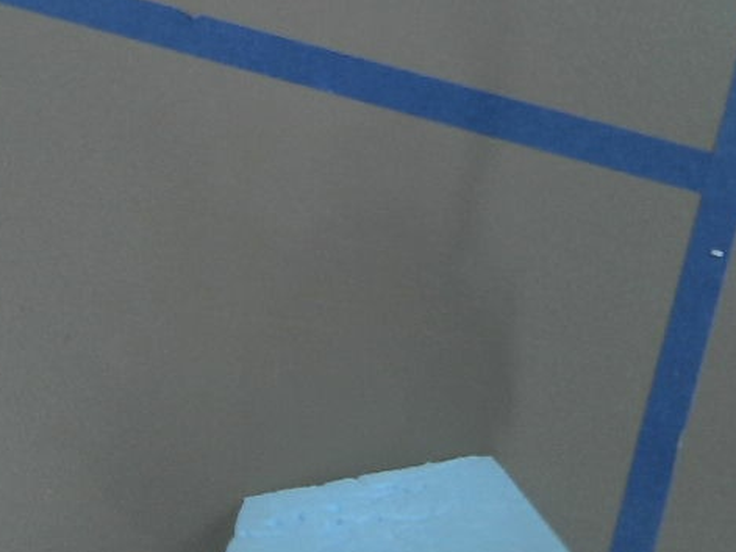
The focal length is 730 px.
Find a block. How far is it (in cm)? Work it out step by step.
Location: (449, 524)
Edges: (236, 522), (544, 522)
Apparent span = 544 − 236 = 308 px
True span ≈ 6.4 cm
Distance from the camera = focal length × true span / apparent span = 730 × 6.4 / 308 = 15.2 cm
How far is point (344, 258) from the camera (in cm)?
17.4
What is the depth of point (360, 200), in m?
0.174
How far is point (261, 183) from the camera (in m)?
0.175
